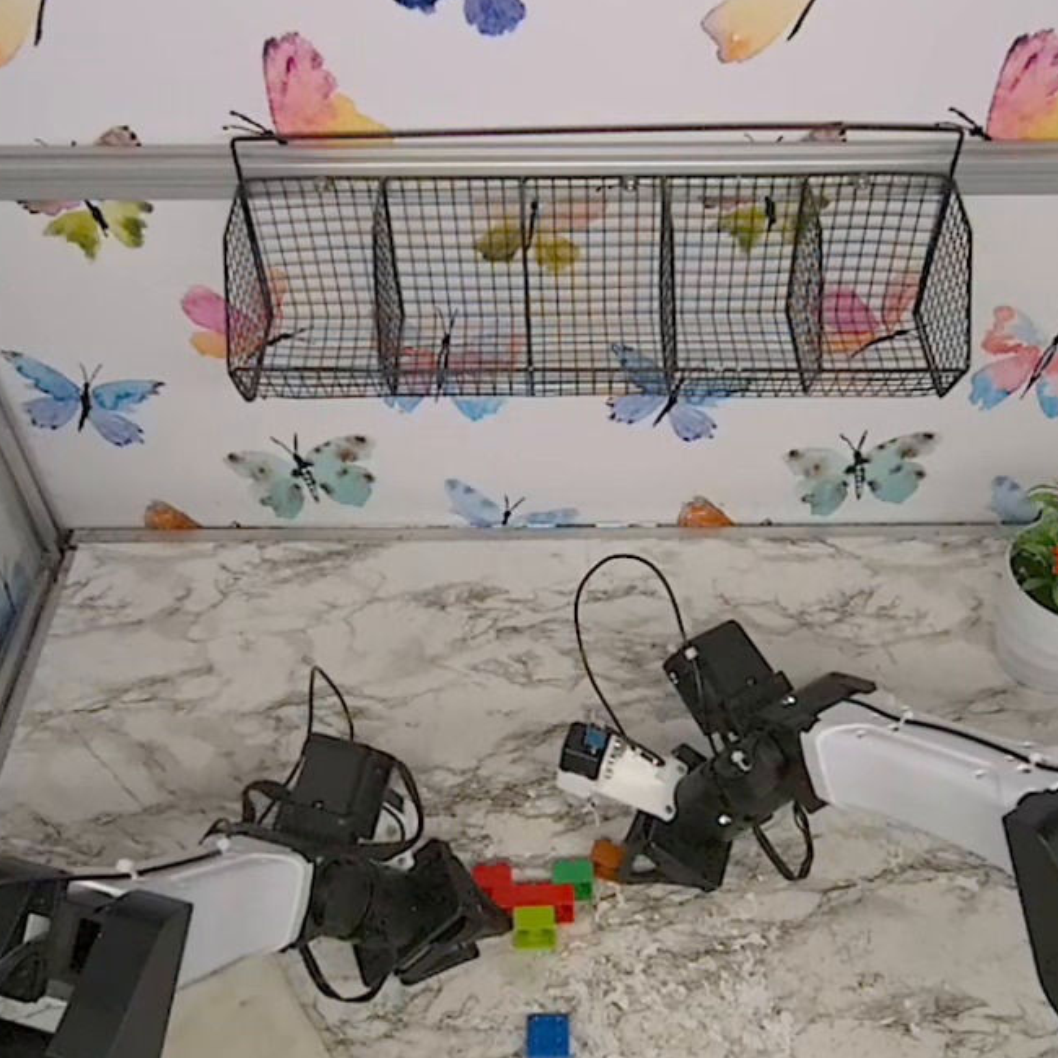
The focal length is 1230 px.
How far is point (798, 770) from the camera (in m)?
0.745
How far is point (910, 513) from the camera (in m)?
1.263
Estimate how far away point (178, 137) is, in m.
0.953
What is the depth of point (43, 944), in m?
0.538
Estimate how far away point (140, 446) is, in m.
1.194
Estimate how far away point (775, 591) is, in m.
1.190
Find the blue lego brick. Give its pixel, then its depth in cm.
(550, 1036), 89.5 cm
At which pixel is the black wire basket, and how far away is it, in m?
(438, 257), 0.992 m
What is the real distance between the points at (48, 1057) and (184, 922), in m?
0.072
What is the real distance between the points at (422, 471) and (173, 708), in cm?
33.6
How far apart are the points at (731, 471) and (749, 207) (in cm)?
31.7
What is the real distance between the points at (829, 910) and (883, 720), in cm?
31.2
